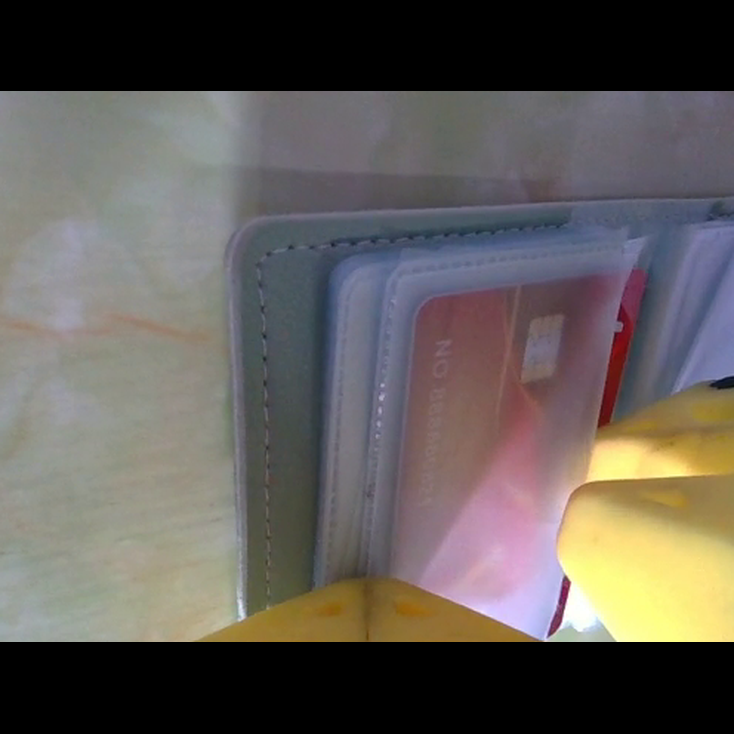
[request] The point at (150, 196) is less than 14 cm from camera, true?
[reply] yes
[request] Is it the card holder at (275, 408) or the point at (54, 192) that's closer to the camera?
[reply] The closer one is the point at (54, 192).
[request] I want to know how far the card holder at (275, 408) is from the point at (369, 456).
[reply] I'd say 1.4 cm.
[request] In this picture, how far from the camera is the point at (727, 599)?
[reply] About 7.0 cm.
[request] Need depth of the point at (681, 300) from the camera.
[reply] Estimated at 11.2 cm.
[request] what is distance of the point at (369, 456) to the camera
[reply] That's 8.0 cm.
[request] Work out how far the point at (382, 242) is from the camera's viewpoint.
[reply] Somewhere near 7.8 cm.
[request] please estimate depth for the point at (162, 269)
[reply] I'd estimate 6.6 cm.
